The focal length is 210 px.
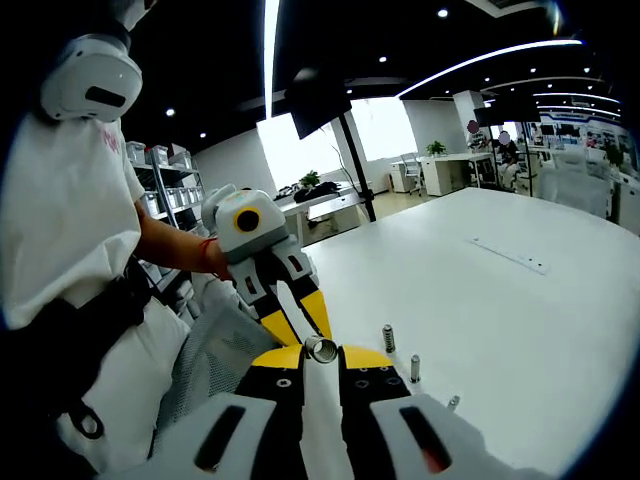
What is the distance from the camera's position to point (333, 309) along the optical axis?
460 millimetres

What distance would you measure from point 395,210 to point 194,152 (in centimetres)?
467.8

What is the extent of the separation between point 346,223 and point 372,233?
2433 mm

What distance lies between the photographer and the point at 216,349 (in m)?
0.288

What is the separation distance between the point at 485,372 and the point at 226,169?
5079mm

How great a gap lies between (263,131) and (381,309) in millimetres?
4836

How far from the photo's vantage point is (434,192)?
3.578m

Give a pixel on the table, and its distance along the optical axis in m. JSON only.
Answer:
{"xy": [481, 300], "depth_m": 0.316}

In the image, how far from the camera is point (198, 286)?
92.0 cm

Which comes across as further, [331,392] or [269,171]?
[269,171]

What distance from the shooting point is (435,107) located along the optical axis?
4491 millimetres

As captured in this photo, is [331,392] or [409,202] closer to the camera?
[331,392]

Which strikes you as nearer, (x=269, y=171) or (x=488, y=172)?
(x=488, y=172)

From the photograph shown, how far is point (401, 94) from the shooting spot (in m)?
4.149

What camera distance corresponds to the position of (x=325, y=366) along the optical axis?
318 mm

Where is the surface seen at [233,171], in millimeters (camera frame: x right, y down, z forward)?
(-2031, -1731, 4240)

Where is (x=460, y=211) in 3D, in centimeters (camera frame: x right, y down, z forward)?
(56.8, -15.3, 73.6)

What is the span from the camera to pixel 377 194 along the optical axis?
5.219 metres
